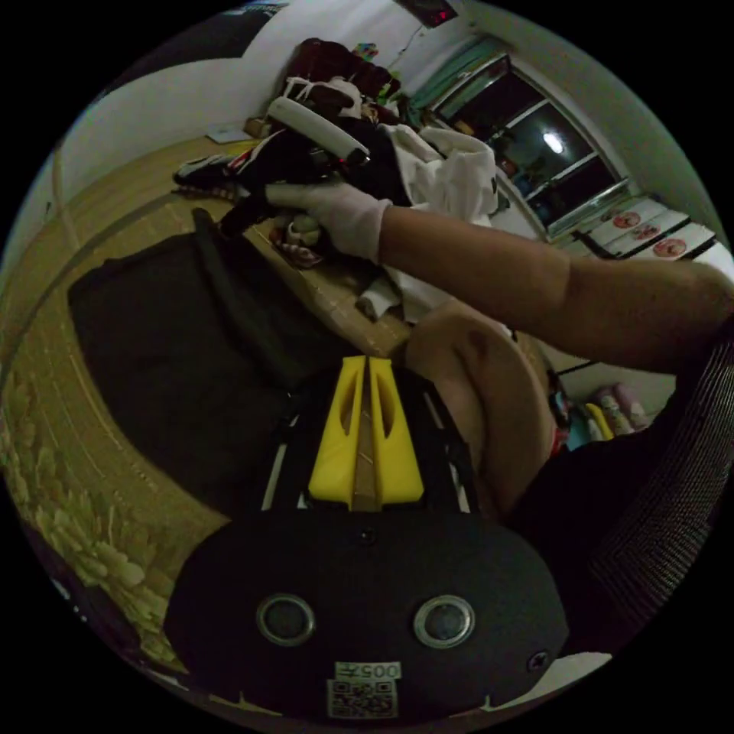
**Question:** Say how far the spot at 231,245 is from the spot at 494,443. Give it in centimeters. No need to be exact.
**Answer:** Approximately 52 cm.

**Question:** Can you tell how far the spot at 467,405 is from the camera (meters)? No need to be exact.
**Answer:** The camera is 0.28 m from the spot at 467,405.

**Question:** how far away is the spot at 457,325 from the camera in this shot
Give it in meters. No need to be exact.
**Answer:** 0.31 m, roughly.

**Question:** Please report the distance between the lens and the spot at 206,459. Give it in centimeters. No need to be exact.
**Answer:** Looks like 20 cm.

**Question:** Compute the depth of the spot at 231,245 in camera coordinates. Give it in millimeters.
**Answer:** Looks like 272 mm.

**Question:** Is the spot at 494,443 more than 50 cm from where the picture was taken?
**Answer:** no

